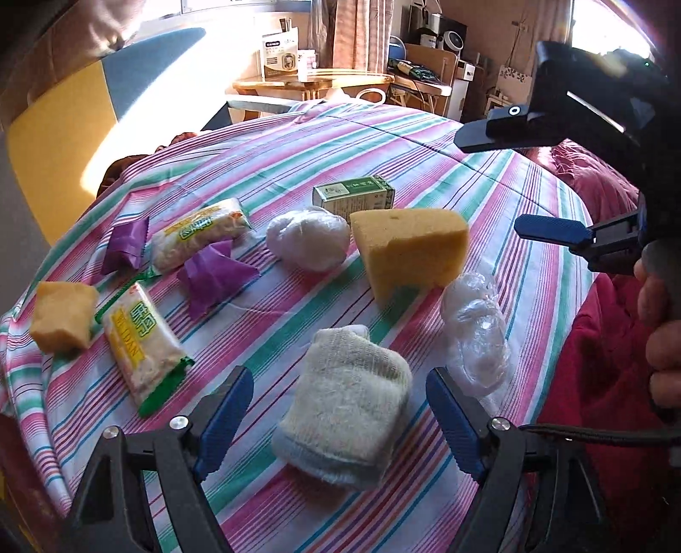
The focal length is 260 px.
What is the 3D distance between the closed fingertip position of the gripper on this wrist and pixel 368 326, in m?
0.052

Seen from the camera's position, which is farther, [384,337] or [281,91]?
[281,91]

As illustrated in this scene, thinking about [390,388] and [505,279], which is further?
[505,279]

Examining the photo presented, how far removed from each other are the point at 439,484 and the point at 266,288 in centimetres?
17.8

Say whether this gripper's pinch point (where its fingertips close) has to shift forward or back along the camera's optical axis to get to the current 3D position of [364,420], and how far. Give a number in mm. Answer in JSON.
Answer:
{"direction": "back", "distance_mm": 30}

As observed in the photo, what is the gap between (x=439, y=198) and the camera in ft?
0.890

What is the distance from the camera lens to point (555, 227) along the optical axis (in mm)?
125

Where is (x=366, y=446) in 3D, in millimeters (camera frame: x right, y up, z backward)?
(11, -61, -95)

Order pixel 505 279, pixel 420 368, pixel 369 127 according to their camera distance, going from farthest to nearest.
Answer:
pixel 369 127 → pixel 505 279 → pixel 420 368

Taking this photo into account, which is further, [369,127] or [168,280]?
[369,127]

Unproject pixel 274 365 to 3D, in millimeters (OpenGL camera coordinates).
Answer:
(-41, -42, -157)

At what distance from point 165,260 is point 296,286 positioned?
0.119 metres

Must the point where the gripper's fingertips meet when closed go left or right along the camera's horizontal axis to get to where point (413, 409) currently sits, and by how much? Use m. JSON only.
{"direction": "right", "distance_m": 0.044}

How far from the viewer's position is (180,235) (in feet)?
0.633

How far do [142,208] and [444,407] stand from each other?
14.69 inches

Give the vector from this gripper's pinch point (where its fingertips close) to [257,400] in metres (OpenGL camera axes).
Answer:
(-0.048, -0.027, -0.013)

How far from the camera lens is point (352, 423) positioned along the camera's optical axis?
0.100m

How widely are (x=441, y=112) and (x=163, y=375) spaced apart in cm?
220.0

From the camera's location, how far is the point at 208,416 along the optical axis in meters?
0.075

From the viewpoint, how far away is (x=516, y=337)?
0.167 metres

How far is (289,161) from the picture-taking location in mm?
313

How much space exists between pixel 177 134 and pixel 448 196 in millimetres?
843

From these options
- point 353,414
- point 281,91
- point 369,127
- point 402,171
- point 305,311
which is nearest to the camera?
point 353,414

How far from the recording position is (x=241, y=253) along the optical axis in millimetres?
214

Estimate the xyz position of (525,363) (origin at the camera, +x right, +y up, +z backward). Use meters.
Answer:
(0.140, -0.049, -0.155)

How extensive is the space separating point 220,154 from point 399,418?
0.419 meters

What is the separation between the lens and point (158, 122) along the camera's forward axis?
20.98 inches
